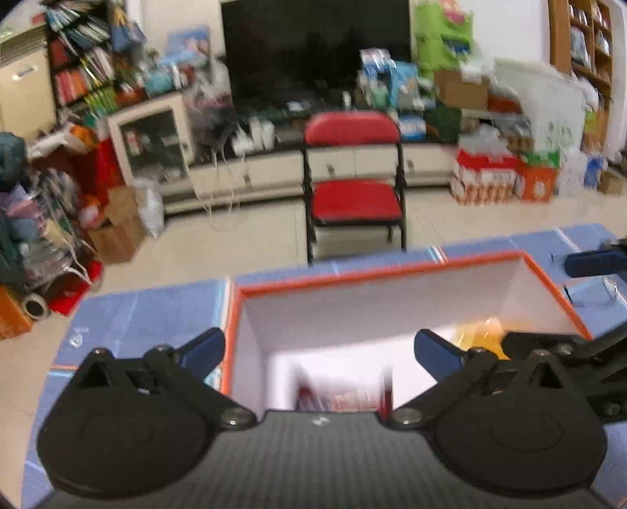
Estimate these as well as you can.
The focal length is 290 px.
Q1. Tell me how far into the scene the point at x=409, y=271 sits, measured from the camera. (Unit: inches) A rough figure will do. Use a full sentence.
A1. The point at x=409, y=271 is at a depth of 10 in.

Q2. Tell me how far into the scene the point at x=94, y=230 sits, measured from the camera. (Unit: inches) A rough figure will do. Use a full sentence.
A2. The point at x=94, y=230 is at a depth of 41 in.

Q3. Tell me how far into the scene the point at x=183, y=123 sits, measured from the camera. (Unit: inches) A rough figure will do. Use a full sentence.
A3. The point at x=183, y=123 is at a depth of 48 in.

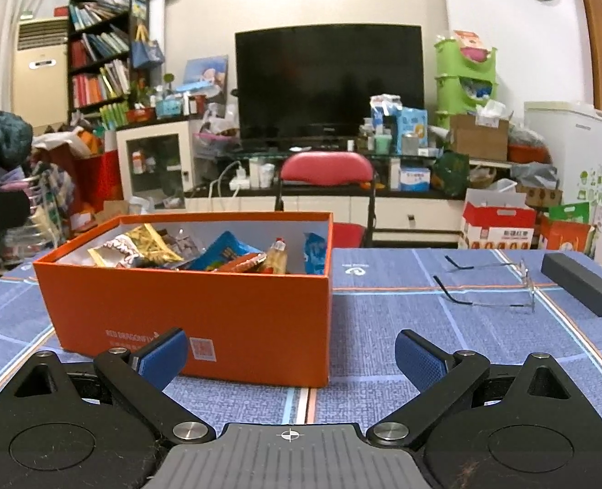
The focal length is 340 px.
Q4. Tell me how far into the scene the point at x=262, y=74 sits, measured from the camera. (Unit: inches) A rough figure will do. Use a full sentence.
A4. The point at x=262, y=74 is at a depth of 67 in.

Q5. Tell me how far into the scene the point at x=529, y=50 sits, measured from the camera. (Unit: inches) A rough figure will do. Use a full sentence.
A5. The point at x=529, y=50 is at a depth of 64 in.

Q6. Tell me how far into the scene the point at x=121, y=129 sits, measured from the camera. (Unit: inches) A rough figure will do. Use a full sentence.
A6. The point at x=121, y=129 is at a depth of 66 in.

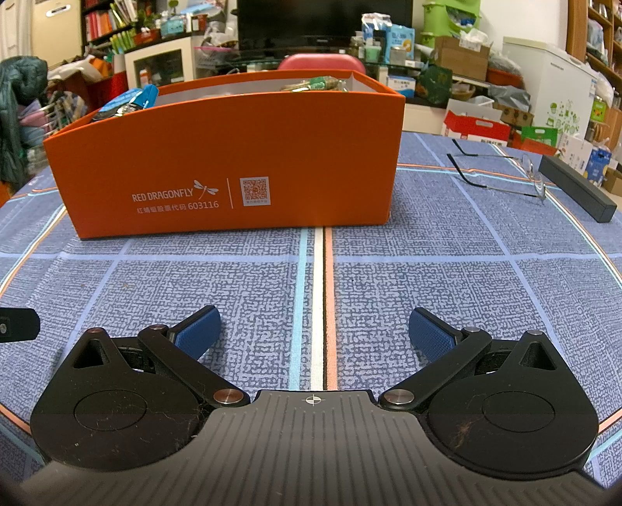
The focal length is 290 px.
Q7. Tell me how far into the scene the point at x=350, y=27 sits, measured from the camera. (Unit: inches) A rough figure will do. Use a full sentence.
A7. The point at x=350, y=27 is at a depth of 51 in.

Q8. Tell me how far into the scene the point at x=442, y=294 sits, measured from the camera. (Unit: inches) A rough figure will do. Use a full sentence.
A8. The point at x=442, y=294 is at a depth of 7 in.

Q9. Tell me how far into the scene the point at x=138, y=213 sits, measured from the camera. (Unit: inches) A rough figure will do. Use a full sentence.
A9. The point at x=138, y=213 is at a depth of 8 in.

